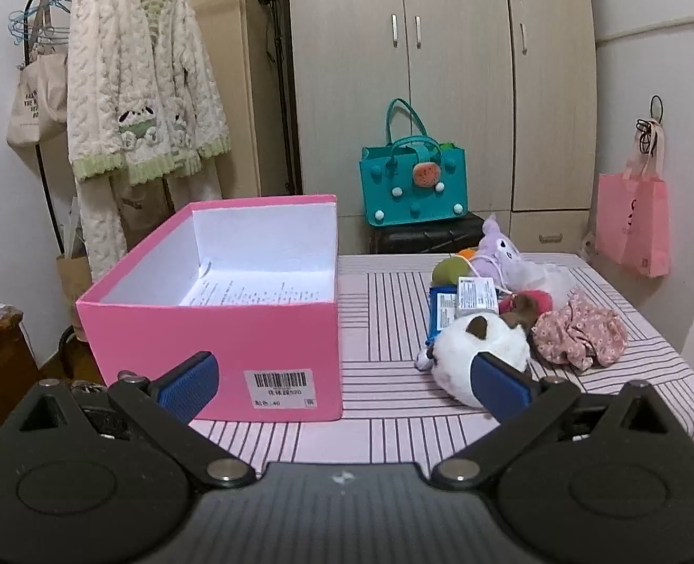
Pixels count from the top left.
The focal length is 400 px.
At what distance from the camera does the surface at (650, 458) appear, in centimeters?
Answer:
The surface at (650, 458) sits about 4.8 centimeters away.
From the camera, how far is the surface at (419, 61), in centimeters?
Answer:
The surface at (419, 61) sits about 101.6 centimeters away.
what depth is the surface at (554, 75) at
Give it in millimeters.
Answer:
It's roughly 1012 millimeters from the lens.
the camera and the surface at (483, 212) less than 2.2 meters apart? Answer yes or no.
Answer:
Yes.
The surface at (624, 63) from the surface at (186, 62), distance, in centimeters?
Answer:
Looks like 134.4 centimeters.
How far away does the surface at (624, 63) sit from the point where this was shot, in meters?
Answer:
The camera is 0.863 meters from the surface at (624, 63).
